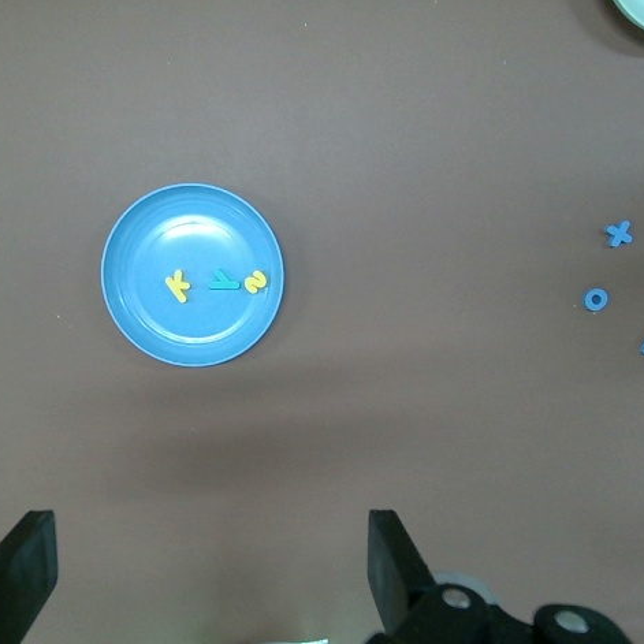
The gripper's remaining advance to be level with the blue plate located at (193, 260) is 432 millimetres.
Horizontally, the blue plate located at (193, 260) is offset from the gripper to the left.
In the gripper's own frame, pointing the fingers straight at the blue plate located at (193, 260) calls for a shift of 50 millimetres to the left and 92 millimetres up.
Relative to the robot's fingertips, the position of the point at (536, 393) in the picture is higher.
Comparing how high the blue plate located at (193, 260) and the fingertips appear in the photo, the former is higher.
